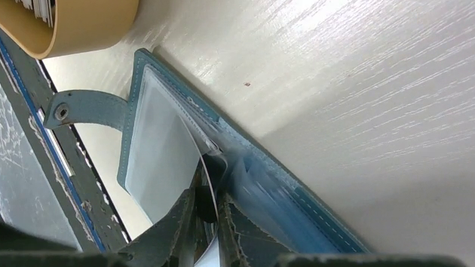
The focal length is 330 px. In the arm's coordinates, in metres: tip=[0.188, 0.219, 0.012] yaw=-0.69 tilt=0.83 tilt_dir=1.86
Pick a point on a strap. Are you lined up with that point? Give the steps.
Strap: pixel (95, 107)
Where the gripper would land if lowered straight down: (221, 186)
Gap right in the image ≈ -0.078 m
Gap up in the image ≈ 0.026 m
Image right, in the arm's axes = (cos(yaw), sin(yaw)) = (cos(-0.69), sin(-0.69)) = (0.771, -0.637)
Image up, in the arm's axes = (-sin(yaw), cos(yaw)) = (0.637, 0.771)
Move = gap right × image right + gap up × image up = -0.078 × (0.771, -0.637) + 0.026 × (0.637, 0.771) = (-0.044, 0.070) m
New position = tip + move = (0.188, 0.219) + (-0.044, 0.070) = (0.144, 0.289) m
Distance to move = √((-0.044)² + 0.070²) = 0.083 m
Lined up (within 0.02 m)? 0.083 ≥ 0.02, so no
